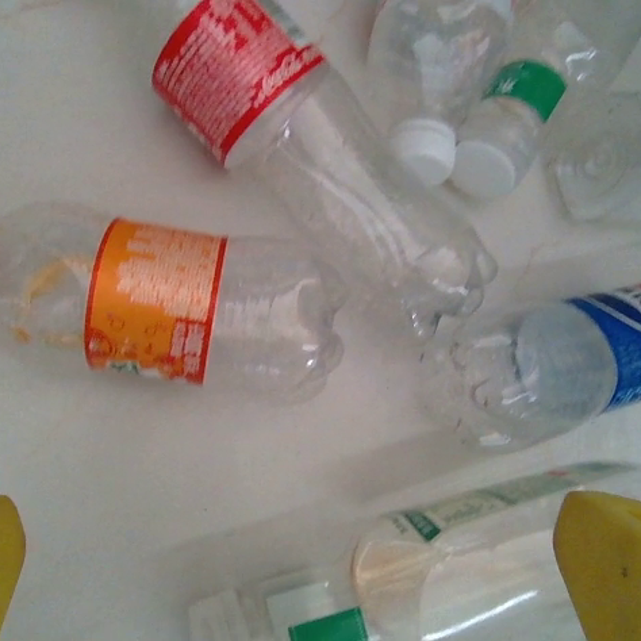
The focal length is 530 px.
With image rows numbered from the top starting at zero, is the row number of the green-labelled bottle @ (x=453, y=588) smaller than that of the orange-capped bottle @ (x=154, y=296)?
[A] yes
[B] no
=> [B] no
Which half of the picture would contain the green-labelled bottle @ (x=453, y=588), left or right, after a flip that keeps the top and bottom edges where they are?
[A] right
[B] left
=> [B] left
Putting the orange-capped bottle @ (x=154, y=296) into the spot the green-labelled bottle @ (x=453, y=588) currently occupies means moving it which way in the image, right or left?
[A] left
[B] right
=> [B] right
